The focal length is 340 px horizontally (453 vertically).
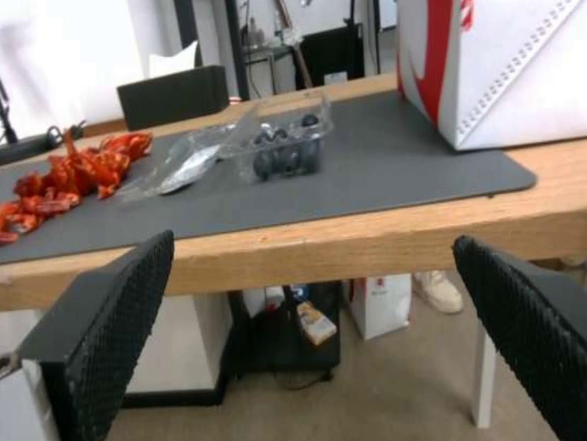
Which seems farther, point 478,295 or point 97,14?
point 97,14

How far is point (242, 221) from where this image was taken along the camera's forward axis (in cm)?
24.3

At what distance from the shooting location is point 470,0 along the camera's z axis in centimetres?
23.8

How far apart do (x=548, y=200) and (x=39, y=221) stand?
411 millimetres

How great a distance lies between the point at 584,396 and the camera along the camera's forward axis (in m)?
0.07

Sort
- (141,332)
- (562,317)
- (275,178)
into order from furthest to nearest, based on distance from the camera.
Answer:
(275,178) > (141,332) > (562,317)

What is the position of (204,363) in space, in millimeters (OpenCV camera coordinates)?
(-308, 370, 1164)

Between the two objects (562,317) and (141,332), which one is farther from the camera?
(141,332)

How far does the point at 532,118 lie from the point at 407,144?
0.09 metres

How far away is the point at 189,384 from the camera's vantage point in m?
1.19

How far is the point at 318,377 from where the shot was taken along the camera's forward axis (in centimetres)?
120.4

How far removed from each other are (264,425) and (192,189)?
0.92 meters

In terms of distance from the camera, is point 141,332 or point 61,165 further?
point 61,165

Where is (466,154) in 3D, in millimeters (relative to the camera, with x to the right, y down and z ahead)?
(135, -38, 268)

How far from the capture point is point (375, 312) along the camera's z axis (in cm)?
127.9

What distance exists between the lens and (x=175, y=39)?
106.5 centimetres

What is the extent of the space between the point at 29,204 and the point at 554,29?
0.45 m

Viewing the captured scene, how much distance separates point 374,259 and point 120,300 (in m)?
0.15

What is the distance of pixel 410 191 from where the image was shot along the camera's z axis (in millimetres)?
232

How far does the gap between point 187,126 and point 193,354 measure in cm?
71.1

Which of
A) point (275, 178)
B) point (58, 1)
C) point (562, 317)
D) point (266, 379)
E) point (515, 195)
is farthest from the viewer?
point (266, 379)

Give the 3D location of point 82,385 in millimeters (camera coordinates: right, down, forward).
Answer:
(-47, 28, 74)

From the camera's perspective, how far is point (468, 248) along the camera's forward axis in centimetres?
11.3
